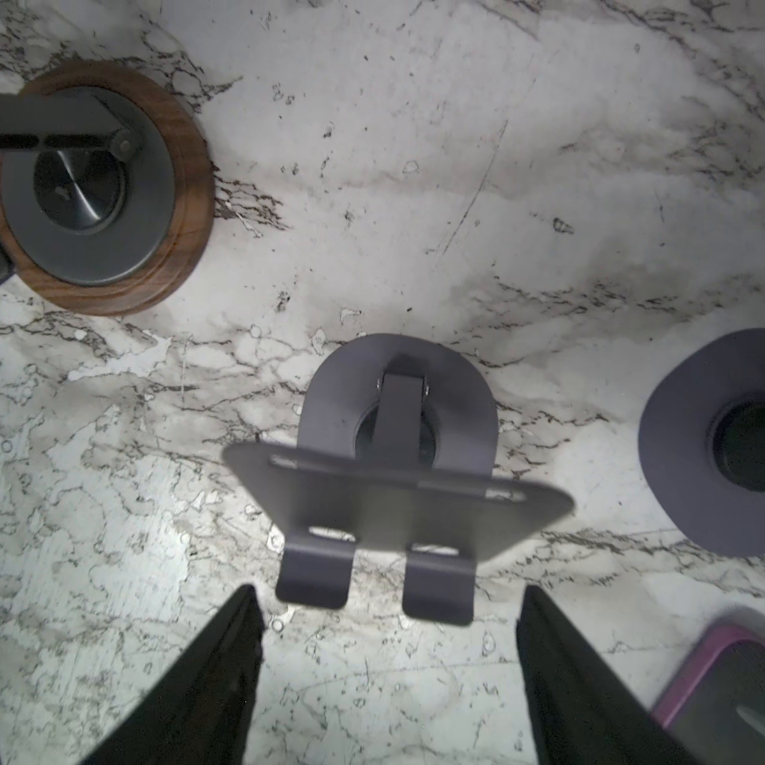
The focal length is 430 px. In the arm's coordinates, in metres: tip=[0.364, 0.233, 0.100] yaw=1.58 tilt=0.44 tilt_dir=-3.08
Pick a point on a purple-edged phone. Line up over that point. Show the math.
Purple-edged phone: pixel (748, 705)
Spot straight below the gripper: (404, 495)
Offset right in the picture ≈ 0.139 m
Offset up in the picture ≈ -0.076 m
Picture right, in the arm's axes = (cos(yaw), sin(yaw)) = (cos(1.58), sin(1.58)) = (-0.009, 1.000)
Picture up, in the arm's axes = (-sin(yaw), cos(yaw)) = (-1.000, -0.009)
Move = offset right × picture right + offset up × picture up = 0.139 × (-0.009, 1.000) + (-0.076) × (-1.000, -0.009) = (0.075, 0.140) m
Target = tip + move = (0.364, 0.233) + (0.075, 0.140) = (0.439, 0.373) m
Length of the move = √(0.075² + 0.140²) = 0.159 m
Lined up before moving (within 0.02 m)? 0.159 ≥ 0.02, so no
